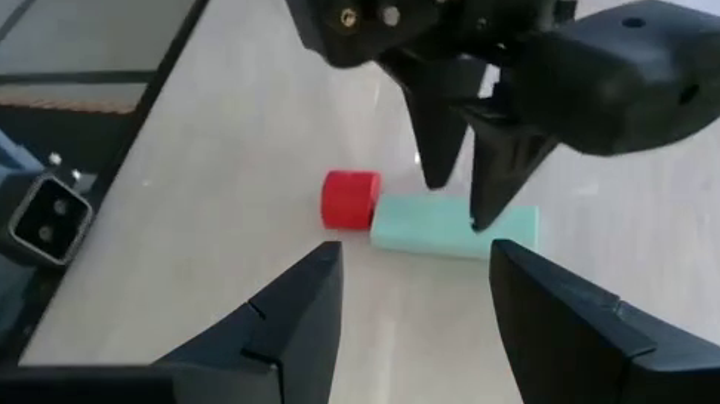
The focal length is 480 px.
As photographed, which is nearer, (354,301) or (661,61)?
(661,61)

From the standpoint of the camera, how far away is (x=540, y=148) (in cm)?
19.4

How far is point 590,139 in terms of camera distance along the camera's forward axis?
0.407ft

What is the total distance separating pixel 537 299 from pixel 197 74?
0.372 meters

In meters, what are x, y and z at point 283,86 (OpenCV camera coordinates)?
(-0.058, -0.089, 0.368)

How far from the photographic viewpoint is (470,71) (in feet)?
0.762

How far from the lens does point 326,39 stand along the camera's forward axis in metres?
0.143

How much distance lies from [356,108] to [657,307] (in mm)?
221

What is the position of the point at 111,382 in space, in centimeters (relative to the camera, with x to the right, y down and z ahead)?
(-1.8, 1.3, 3.5)

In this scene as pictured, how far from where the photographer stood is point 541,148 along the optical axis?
194 millimetres

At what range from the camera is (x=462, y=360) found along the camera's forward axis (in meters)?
0.236

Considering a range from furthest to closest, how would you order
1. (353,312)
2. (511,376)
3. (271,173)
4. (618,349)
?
(271,173) → (353,312) → (511,376) → (618,349)

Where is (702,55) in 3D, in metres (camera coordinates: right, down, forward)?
(0.090, -0.038, 0.120)

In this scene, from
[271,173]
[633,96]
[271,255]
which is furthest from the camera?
[271,173]

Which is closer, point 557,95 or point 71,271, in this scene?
point 557,95

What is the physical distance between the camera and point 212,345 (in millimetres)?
64

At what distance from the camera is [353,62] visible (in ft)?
0.490

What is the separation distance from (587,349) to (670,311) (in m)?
0.207

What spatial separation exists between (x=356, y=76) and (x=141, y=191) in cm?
17.2

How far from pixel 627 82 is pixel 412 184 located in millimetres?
187

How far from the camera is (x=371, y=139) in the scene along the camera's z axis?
12.76 inches

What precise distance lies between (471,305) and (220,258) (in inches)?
5.86
